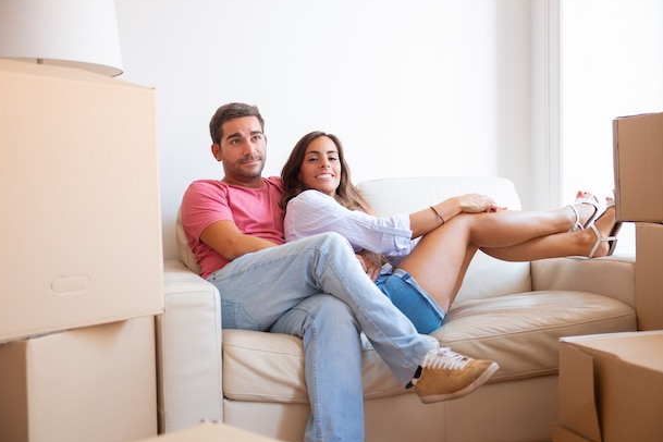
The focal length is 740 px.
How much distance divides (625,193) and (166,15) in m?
1.57

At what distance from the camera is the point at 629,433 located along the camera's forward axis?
55.1 inches

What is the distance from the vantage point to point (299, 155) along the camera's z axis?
2.32m

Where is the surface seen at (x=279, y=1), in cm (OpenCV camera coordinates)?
(-18, -78, 262)

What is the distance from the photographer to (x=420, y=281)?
2.04 m

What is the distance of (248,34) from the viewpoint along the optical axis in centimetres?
256

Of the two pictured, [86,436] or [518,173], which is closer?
[86,436]

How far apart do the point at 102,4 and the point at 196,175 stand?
2.25 feet

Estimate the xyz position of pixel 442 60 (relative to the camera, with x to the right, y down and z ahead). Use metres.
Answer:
(0.45, -0.65, 3.01)

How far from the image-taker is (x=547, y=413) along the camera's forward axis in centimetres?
200

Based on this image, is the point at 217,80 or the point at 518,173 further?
the point at 518,173

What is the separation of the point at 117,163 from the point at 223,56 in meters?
1.27

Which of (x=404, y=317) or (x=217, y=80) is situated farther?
(x=217, y=80)

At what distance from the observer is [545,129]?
10.4 ft

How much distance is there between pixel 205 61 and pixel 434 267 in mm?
1057

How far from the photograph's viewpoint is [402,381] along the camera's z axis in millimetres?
1727

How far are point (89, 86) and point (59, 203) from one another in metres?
0.21

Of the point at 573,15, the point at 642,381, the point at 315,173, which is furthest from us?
the point at 573,15

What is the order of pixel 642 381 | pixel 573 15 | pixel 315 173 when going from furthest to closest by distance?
pixel 573 15
pixel 315 173
pixel 642 381

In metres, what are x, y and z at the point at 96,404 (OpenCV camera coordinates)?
(-0.46, 0.36, 1.46)

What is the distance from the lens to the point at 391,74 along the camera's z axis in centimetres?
288

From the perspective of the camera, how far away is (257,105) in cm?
258

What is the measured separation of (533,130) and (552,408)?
1.55 metres
